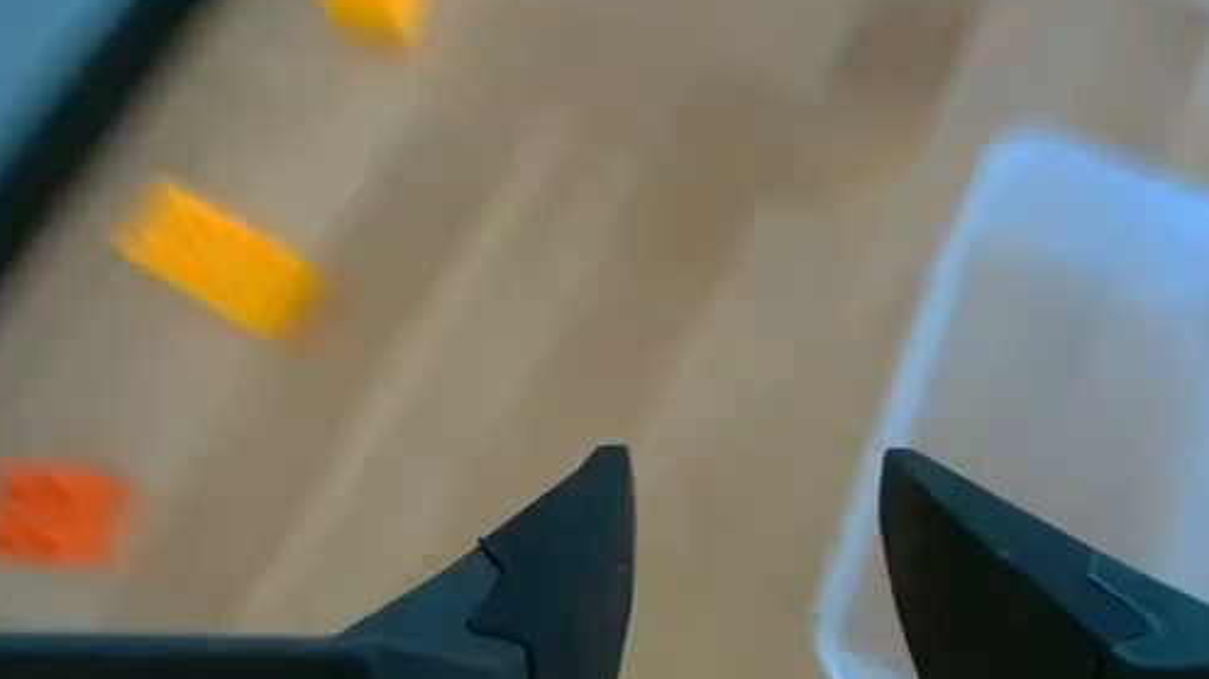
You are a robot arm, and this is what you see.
Query: Check this for me: is the eight-stud orange block at x=184, y=240 narrower than 2 cm? Write 1 for yes and 0 for no.
Result: 0
Query: vertically in the picture, does the small orange block at x=50, y=523 go down or up to reach the eight-stud orange block at x=184, y=240?
Result: Up.
